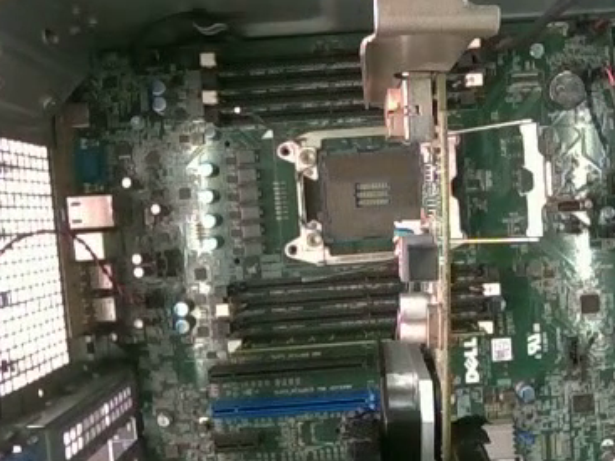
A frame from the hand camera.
the point at column 347, row 361 distance to camera: 37 centimetres
lens-to-point at column 505, row 334 distance: 37 centimetres
sensor-to-point at column 357, row 198 distance: 37 centimetres
lens-to-point at column 89, row 374 distance: 36 centimetres
the point at column 71, row 225 range from camera: 36 centimetres
